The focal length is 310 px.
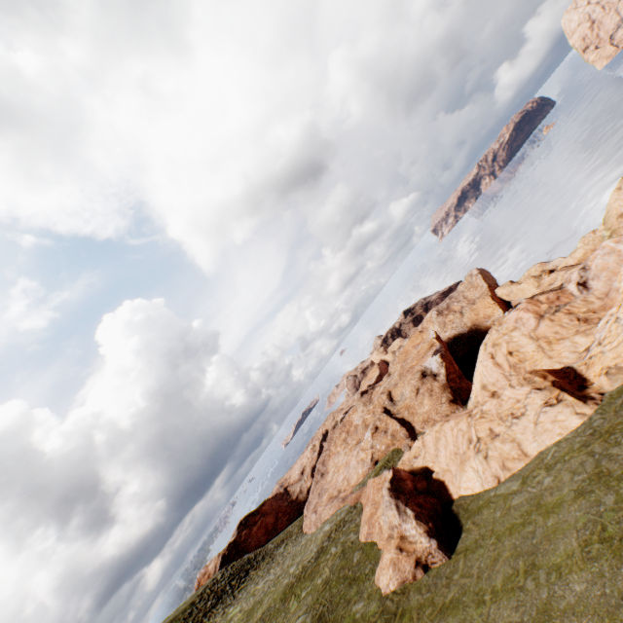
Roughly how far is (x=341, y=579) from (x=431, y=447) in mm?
12312

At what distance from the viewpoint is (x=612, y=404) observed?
1498cm

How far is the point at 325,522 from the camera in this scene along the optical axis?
123ft

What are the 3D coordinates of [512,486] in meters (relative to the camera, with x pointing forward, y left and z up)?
(16.91, -10.91, -9.48)

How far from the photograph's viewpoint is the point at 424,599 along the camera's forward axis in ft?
49.1

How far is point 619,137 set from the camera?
69688 mm

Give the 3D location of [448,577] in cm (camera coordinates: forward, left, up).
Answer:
(1502, -660, -1284)

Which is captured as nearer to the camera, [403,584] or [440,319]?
[403,584]

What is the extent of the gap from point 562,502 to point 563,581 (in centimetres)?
372

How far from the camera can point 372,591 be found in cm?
1856

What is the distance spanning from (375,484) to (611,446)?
21.6 meters

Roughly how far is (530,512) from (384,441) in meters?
29.8

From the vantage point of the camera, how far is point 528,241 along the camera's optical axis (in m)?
76.8

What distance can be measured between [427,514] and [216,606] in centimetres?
3612

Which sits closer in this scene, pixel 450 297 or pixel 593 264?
pixel 593 264

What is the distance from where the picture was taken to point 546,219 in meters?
75.9

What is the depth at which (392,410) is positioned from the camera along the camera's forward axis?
1900 inches

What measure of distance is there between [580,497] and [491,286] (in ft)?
191

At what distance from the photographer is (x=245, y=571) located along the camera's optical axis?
43.1 meters

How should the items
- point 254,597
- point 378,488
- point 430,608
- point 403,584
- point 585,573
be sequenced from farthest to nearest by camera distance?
point 254,597 → point 378,488 → point 403,584 → point 430,608 → point 585,573

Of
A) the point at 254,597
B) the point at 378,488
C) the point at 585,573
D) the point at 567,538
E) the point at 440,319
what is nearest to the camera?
the point at 585,573

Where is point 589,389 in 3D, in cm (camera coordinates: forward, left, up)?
(1712, -1528, -431)

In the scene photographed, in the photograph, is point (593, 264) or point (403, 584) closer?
point (403, 584)
